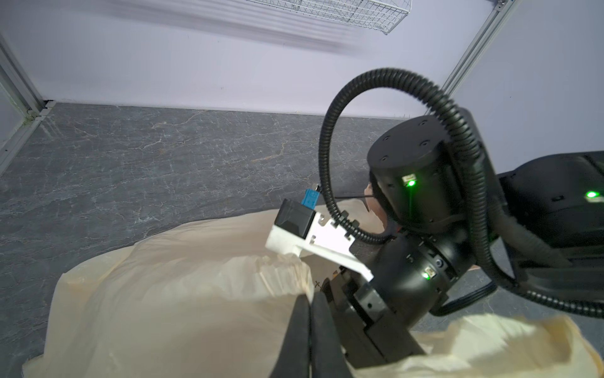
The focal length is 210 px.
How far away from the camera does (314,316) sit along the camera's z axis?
0.079 m

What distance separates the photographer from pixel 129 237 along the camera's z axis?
334 mm

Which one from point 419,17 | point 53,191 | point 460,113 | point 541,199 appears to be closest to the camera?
point 460,113

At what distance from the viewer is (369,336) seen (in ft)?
0.451

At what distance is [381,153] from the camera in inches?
6.20

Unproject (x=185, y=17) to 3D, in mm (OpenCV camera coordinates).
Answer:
(-260, -345, 461)

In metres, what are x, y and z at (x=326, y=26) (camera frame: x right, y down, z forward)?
(0.055, -0.390, 0.554)

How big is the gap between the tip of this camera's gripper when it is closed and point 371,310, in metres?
0.069

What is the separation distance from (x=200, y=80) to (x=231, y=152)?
216mm

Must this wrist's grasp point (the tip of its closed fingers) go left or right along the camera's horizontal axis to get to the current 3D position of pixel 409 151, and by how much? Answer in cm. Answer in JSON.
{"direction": "right", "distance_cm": 7.0}

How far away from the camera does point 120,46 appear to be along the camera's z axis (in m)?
0.461

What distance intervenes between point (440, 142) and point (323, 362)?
0.126 m

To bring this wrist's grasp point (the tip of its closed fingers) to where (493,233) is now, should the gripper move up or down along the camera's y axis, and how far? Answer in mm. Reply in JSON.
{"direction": "up", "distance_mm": 21}

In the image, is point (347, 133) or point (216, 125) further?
point (347, 133)

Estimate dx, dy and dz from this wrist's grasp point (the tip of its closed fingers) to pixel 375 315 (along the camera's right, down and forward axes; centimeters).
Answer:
(4.7, 2.8, 4.6)

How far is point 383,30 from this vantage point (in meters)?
0.480

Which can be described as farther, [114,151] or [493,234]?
[114,151]

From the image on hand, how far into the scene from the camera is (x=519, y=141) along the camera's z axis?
618mm

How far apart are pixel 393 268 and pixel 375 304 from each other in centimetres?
3.4

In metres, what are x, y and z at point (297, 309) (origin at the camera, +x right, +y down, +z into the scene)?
(-0.003, 0.044, 0.081)

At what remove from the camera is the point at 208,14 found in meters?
0.469

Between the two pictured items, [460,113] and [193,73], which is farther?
[193,73]

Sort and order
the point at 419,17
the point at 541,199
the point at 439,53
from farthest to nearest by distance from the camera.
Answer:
the point at 439,53
the point at 419,17
the point at 541,199

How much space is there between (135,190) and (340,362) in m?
0.456

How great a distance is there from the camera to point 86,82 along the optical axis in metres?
0.485

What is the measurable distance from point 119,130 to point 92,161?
91 millimetres

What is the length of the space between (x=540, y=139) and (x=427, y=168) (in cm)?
73.3
